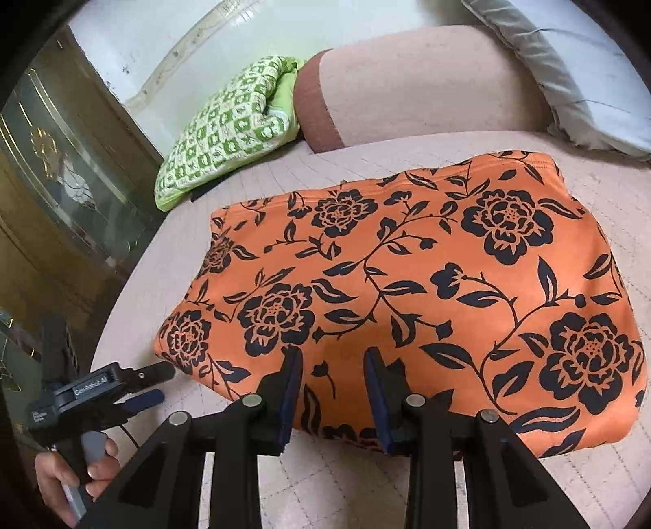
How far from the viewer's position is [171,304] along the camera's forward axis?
1.145ft

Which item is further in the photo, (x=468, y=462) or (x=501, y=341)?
(x=501, y=341)

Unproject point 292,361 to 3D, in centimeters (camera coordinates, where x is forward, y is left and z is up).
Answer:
(10.5, 1.7, -3.4)

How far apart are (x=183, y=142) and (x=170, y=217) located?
9.53 inches

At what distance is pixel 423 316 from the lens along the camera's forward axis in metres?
0.169

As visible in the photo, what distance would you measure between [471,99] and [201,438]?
52.6cm

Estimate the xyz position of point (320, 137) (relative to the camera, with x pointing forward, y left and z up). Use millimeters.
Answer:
(462, 20, 312)

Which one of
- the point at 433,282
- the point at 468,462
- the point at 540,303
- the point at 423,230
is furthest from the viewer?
the point at 423,230

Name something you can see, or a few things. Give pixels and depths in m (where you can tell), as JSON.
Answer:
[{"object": "green checked pillow", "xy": [228, 125], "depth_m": 0.435}, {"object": "grey cushion", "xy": [569, 68]}]

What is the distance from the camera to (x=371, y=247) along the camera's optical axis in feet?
0.737

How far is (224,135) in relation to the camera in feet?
1.470

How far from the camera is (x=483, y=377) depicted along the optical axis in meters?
0.128

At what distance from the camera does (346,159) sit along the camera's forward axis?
1.309 ft

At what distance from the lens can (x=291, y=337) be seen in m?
0.199

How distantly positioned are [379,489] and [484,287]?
0.523 ft

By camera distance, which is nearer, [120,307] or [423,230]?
[423,230]

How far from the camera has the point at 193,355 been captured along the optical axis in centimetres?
22.2

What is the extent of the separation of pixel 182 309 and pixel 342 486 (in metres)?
0.261
